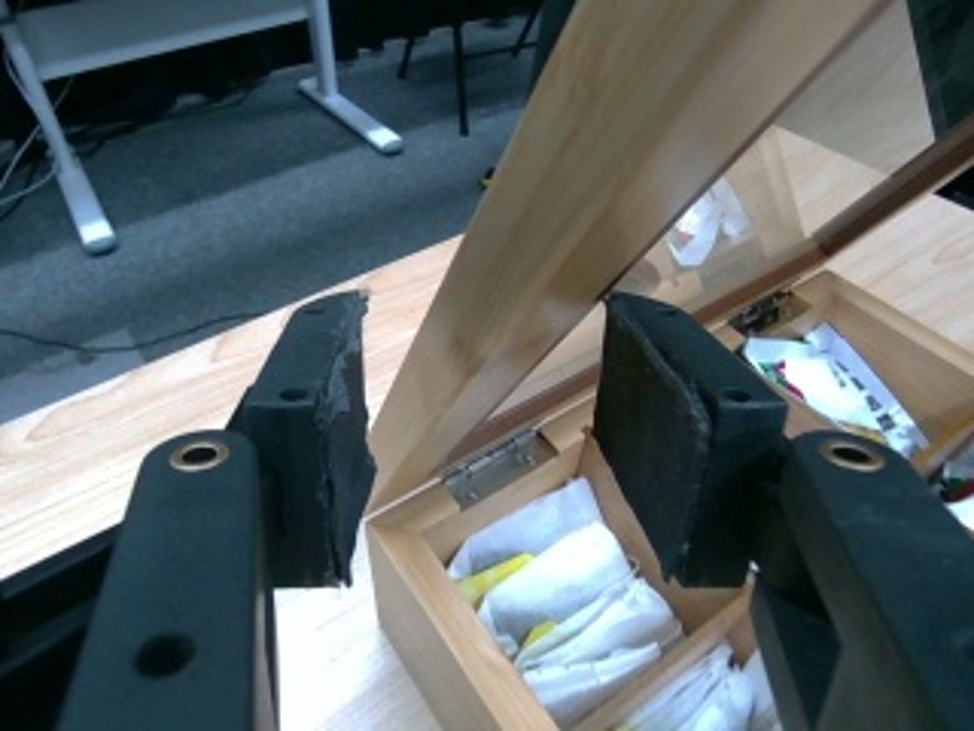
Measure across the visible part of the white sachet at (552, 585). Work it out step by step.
Physical size ≈ 2.0 cm
Endpoints: (535, 560), (570, 613)
Apparent size = √((570 - 535)² + (613 - 560)²) = 64 px
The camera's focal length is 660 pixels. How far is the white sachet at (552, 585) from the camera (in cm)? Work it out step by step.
Depth = focal length × physical size / apparent size = 660 × 2.0 / 64 = 20.6 cm
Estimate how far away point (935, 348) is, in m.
0.254
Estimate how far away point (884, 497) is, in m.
0.063
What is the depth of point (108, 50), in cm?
156.9
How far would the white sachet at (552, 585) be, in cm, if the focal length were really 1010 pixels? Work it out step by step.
Depth = focal length × physical size / apparent size = 1010 × 2.0 / 64 = 31.6 cm
